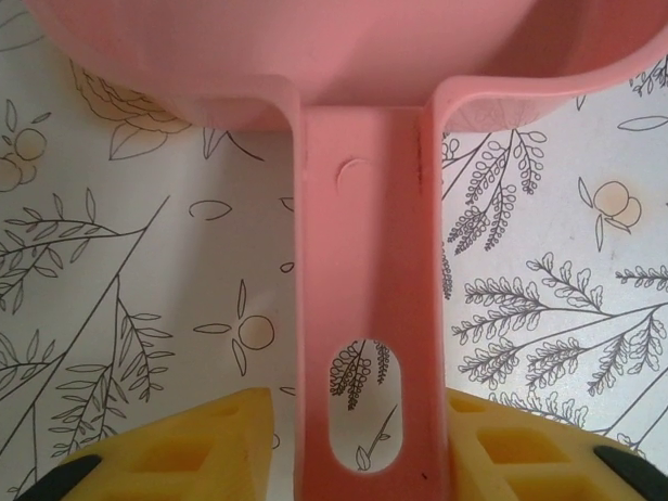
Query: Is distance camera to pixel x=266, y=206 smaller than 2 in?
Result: No
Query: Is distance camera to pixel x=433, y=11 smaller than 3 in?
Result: No
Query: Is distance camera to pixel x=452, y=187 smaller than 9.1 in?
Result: Yes
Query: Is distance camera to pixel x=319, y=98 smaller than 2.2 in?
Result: No
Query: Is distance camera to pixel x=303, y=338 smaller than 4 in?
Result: Yes
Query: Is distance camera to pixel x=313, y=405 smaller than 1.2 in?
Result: No
